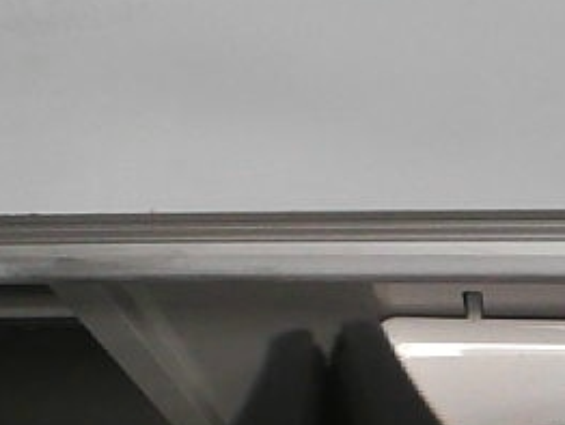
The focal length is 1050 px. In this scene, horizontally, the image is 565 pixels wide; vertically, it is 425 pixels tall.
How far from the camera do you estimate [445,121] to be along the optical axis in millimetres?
253

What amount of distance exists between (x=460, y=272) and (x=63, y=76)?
11.3 centimetres

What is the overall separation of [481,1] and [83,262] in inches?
5.13

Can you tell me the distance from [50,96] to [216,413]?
0.914 ft

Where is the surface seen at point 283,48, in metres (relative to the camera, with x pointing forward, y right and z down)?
(0.252, 0.000, -0.039)

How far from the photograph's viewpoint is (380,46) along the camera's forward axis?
247 millimetres

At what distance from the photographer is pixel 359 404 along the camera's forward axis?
0.095 m

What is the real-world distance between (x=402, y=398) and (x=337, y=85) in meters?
0.165

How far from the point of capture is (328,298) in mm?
399

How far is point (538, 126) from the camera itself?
0.249 meters

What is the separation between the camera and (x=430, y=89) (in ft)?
0.819

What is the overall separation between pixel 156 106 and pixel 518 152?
0.299ft

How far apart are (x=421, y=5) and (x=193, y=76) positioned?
6.0 centimetres

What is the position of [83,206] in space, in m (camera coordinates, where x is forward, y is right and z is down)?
(0.288, -0.053, -0.002)

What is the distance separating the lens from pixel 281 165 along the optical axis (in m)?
0.269

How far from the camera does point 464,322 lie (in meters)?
0.405

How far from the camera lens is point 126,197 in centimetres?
28.4

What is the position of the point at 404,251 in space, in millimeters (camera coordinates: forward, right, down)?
(275, 32, 10)
